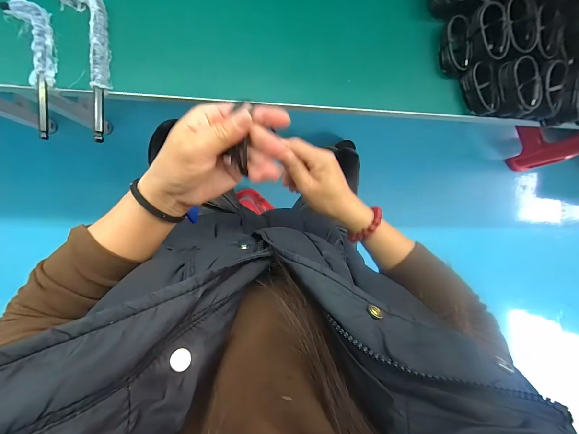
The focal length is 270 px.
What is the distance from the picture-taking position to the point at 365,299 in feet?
0.623

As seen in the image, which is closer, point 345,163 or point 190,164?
point 190,164

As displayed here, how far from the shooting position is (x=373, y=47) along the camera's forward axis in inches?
17.12

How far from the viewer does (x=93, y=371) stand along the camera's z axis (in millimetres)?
102

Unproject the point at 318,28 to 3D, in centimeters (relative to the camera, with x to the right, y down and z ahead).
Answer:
(5.1, -32.4, 46.0)

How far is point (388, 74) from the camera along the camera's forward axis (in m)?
0.437

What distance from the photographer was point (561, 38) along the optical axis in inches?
14.03

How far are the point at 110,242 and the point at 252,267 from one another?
6.23 inches

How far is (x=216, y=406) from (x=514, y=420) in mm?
156

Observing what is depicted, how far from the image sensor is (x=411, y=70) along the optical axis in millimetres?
413

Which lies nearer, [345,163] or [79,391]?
[79,391]

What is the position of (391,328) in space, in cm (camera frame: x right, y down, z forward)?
(6.7, 7.2, 17.4)

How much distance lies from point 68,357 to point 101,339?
0.43 inches

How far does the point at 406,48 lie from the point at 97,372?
0.509m

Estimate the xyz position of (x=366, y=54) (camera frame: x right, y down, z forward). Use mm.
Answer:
(128, -270, 444)

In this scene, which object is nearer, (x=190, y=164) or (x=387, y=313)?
(x=387, y=313)

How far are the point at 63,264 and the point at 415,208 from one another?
73.98 inches

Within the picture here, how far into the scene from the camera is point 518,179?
3.582 feet

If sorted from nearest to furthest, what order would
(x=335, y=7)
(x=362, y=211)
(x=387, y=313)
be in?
(x=387, y=313) → (x=362, y=211) → (x=335, y=7)

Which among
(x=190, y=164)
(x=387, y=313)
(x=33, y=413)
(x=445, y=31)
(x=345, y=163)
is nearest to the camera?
(x=33, y=413)

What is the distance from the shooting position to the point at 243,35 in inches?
18.64

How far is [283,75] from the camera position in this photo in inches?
19.59

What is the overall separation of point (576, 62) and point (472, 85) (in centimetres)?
13.2
